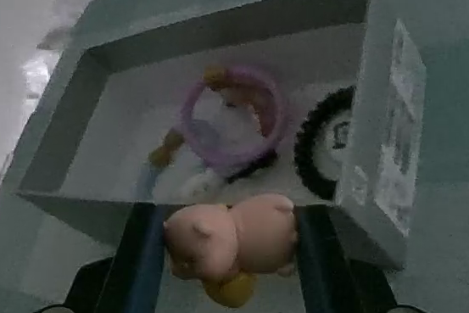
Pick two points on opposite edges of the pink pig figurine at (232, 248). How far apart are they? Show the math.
Real size ~ 1.7 cm
Opposite edges: (226, 205), (237, 274)
Apparent size = sqrt((237 - 226)**2 + (274 - 205)**2) = 70 px
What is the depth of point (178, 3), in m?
0.39
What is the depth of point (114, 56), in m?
0.29
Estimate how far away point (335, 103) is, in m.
0.24
